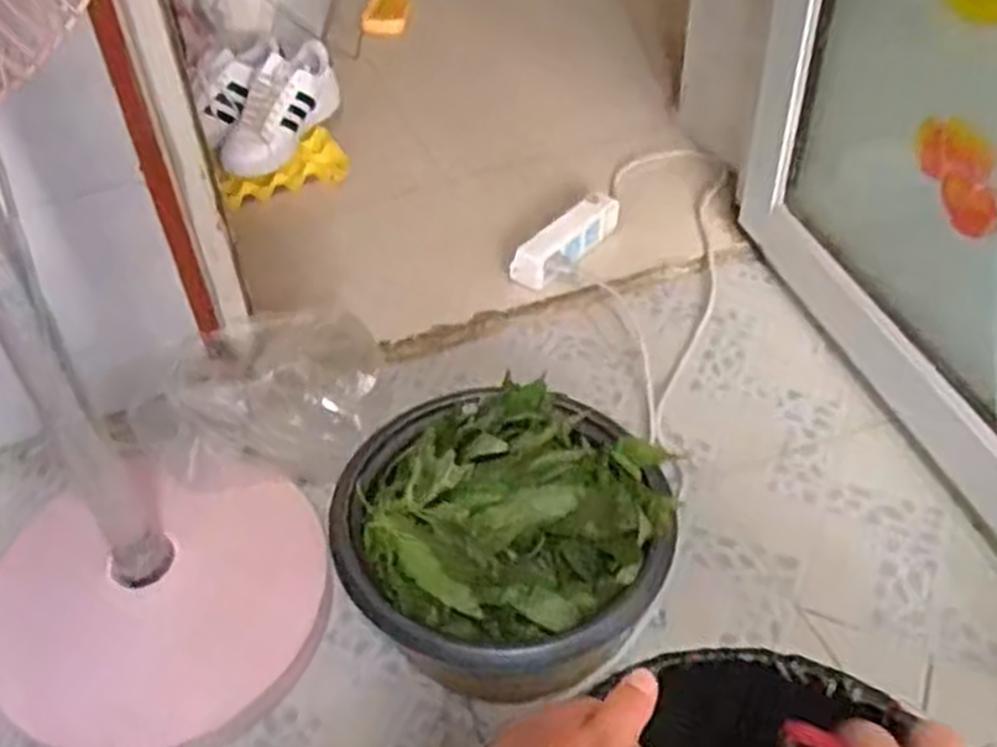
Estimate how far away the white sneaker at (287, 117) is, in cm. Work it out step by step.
Edges: (319, 40), (239, 177)
Physical span across the line of sight ≈ 24.2 cm
Span in the image = sqrt((319 - 239)^2 + (177 - 40)^2) = 159 px
Focal length ≈ 910 px
Distance from the camera = focal length * physical span / span in the image = 910 * 24.2 / 159 = 138.5 cm
